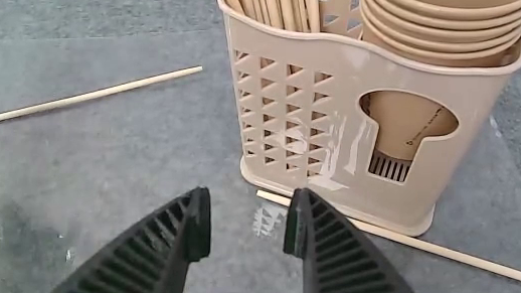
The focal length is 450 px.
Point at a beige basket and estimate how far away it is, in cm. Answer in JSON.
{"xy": [309, 134], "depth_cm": 27.4}
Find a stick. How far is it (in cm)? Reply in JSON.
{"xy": [159, 79], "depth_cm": 41.9}
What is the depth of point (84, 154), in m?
0.371
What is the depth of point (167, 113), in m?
0.395
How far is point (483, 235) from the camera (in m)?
0.310
